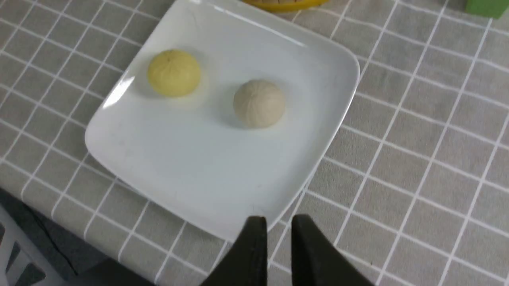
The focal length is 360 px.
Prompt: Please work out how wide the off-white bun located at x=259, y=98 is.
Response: About 0.052 metres

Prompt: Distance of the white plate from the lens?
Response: About 0.382 metres

